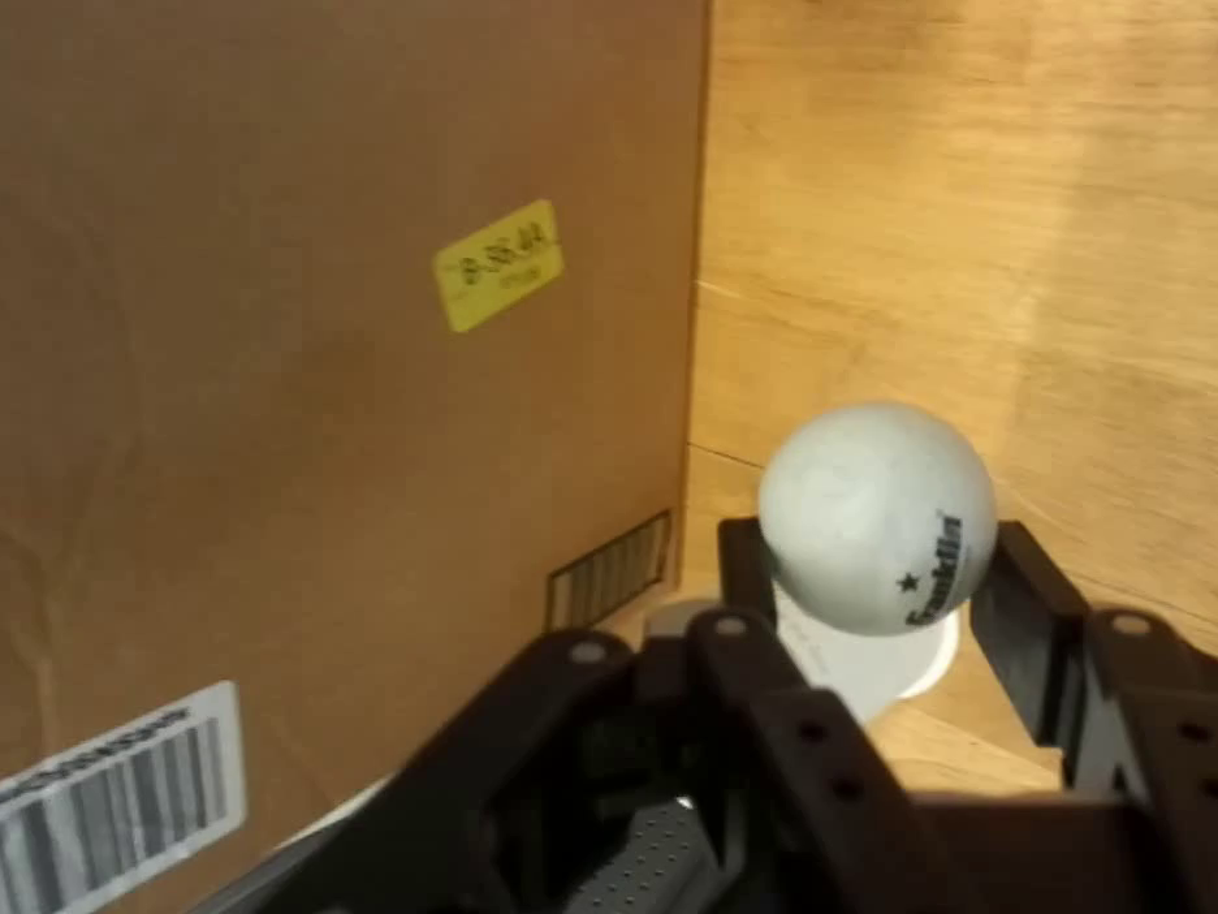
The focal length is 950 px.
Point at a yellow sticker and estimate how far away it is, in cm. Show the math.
Location: (501, 266)
Endpoints: (481, 229), (518, 299)
Span in the image = sqrt((518 - 481)**2 + (299 - 229)**2) = 79 px
True span ~ 2.5 cm
Distance = focal length * true span / span in the image = 950 * 2.5 / 79 = 30.1 cm
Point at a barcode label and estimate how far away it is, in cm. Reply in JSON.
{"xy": [61, 811], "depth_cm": 22.6}
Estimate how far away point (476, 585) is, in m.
0.319
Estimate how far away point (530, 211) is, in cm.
29.1
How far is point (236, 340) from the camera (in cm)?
22.4
